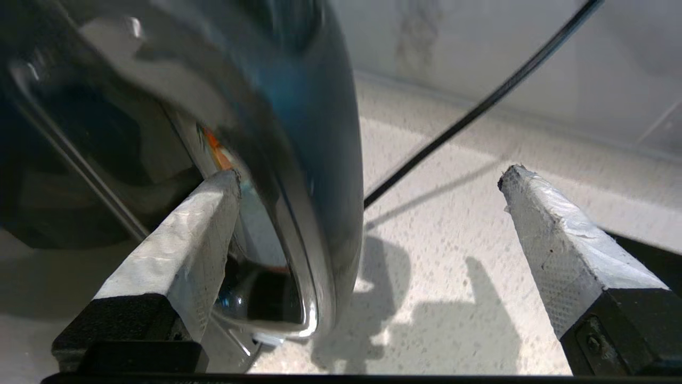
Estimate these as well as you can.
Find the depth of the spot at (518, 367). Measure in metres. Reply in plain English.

The camera depth at the spot at (518, 367) is 0.237 meters.

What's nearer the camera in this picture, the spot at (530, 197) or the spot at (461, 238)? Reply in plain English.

Of the spot at (530, 197) and the spot at (461, 238), the one in front from the camera's view is the spot at (530, 197).

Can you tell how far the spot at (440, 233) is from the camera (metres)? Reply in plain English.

In camera coordinates, the spot at (440, 233) has a depth of 0.303 meters.

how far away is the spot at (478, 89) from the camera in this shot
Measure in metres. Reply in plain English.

Judging by eye, the spot at (478, 89) is 0.318 meters from the camera.

